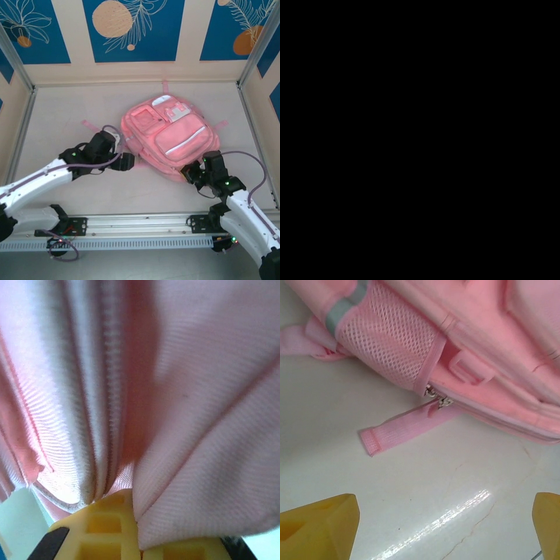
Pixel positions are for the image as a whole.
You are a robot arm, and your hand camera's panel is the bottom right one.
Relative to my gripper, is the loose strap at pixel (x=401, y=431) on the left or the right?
Left
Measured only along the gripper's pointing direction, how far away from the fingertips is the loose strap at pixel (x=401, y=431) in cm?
~14.2 cm
